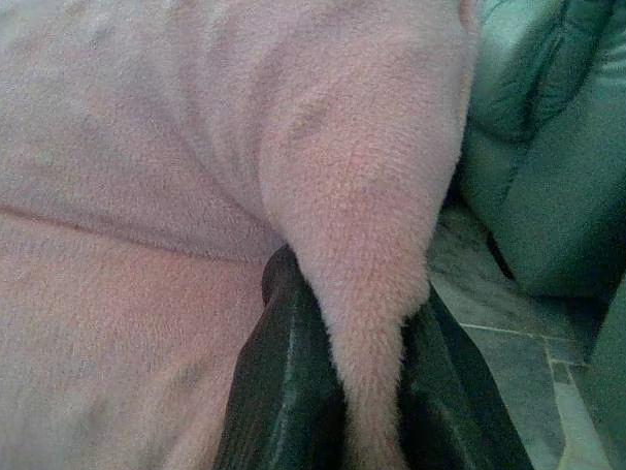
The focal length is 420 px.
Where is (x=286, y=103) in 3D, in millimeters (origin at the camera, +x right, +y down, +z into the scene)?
(-5, -25, 79)

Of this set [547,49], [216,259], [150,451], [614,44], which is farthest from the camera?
[547,49]

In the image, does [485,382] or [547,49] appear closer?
[485,382]

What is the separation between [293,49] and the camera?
0.082m

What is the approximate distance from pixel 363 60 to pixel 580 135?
58.6 centimetres

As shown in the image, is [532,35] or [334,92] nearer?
[334,92]

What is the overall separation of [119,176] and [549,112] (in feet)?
2.116

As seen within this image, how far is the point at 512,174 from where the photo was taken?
2.317ft

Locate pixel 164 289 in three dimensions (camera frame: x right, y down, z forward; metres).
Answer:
(-0.036, 0.014, 0.104)

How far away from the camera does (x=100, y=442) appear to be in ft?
0.288

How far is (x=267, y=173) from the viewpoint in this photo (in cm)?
7.9

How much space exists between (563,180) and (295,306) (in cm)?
62.6

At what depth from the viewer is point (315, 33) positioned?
81 mm

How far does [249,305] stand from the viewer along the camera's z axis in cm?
10.0

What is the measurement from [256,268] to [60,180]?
0.059m

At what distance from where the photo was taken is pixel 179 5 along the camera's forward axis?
0.101m

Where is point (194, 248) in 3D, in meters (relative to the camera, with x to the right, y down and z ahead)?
(-0.030, 0.004, 0.108)

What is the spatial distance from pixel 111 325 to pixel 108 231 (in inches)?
1.08

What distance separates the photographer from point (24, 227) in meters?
0.114

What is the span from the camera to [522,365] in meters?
0.644

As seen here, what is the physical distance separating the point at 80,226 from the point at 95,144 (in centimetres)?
2.3

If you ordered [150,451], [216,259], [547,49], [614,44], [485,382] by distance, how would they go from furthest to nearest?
[547,49], [614,44], [216,259], [150,451], [485,382]

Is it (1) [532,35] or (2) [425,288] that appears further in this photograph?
(1) [532,35]
